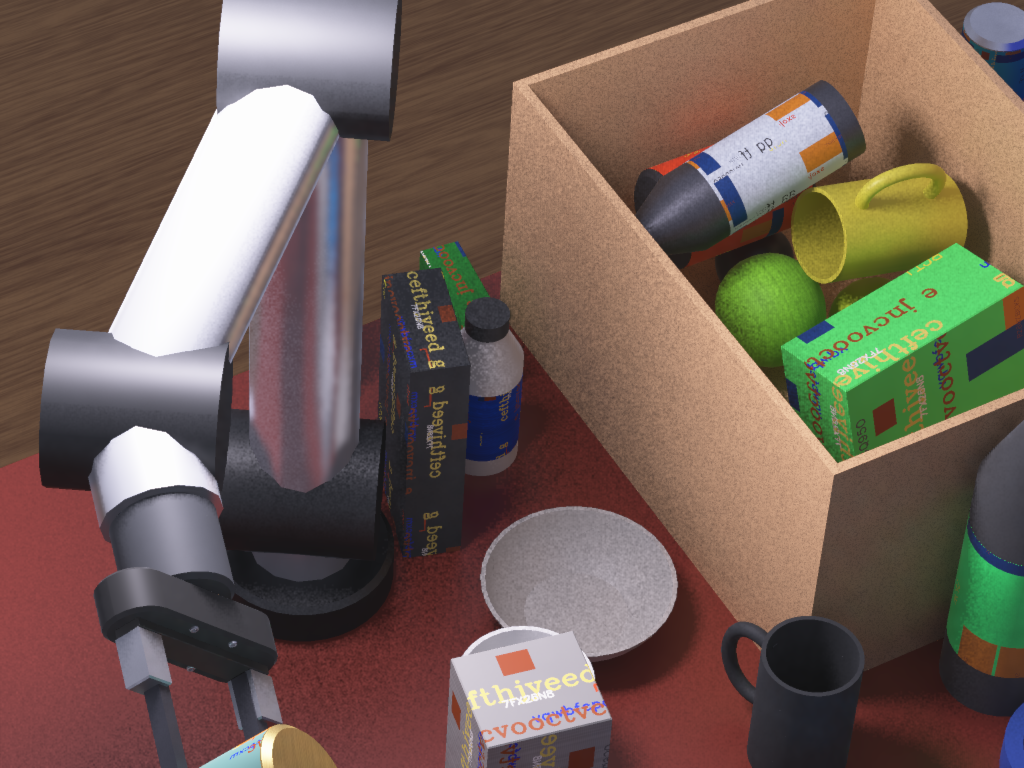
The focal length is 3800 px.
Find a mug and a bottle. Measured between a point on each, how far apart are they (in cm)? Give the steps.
Mug: at (877, 223), depth ≈ 259.2 cm
Bottle: at (492, 387), depth ≈ 254.5 cm
Difference in the image plane ≈ 28.5 cm
Depth difference = 259.2 - 254.5 = 4.7 cm
Straight-line distance = √(difference in the image plane² + depth difference²) = √(28.5² + 4.7²) = 28.9 cm
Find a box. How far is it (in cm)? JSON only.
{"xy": [423, 411], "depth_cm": 245.1}
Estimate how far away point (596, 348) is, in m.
2.59
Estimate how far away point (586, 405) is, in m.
2.63
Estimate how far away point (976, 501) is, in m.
2.38
